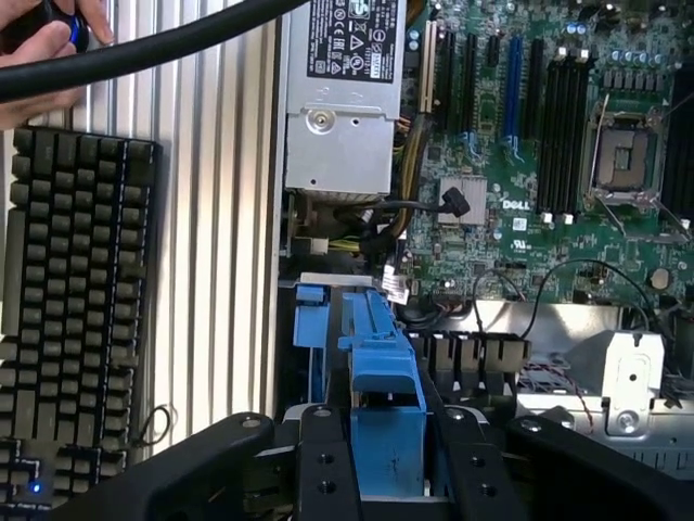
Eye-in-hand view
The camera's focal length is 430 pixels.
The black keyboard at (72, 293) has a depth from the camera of 392 mm.
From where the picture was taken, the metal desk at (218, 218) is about 419 mm away.
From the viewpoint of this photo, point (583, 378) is 368 mm away.
